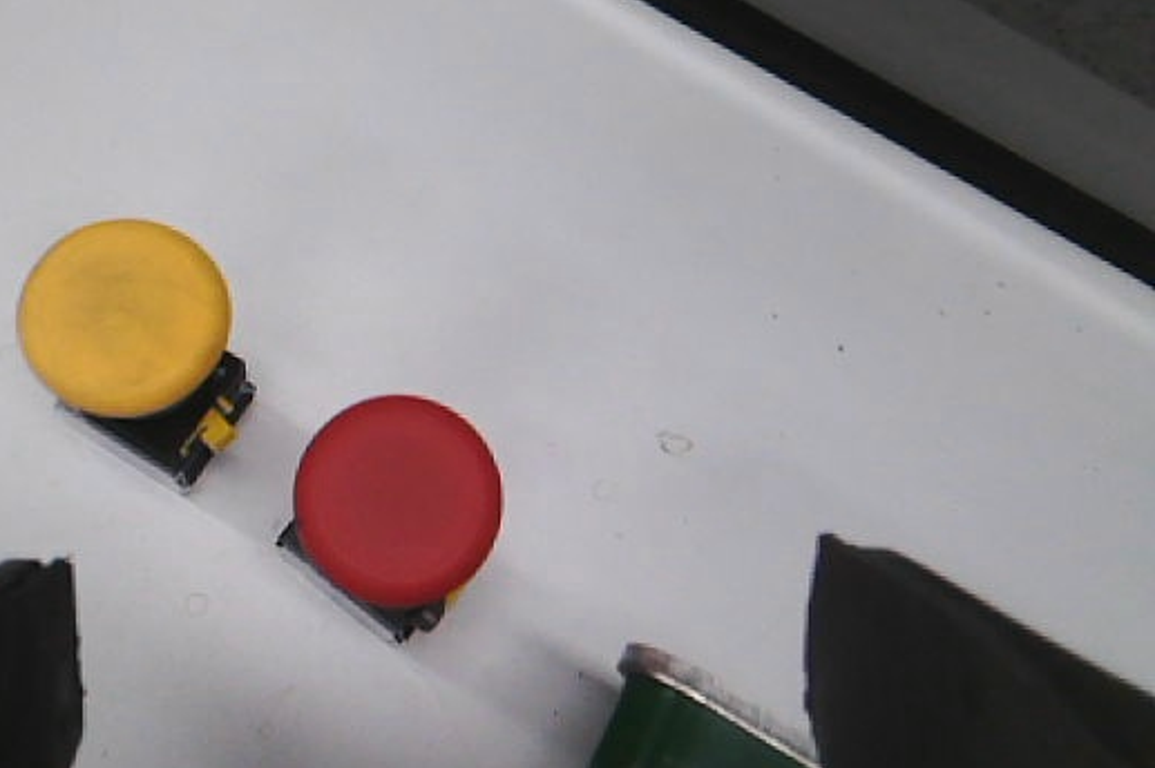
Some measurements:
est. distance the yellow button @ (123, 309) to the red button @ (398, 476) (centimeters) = 6
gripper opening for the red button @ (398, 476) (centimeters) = 4
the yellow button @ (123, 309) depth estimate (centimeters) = 20
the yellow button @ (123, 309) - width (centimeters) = 4
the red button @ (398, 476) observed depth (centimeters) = 20
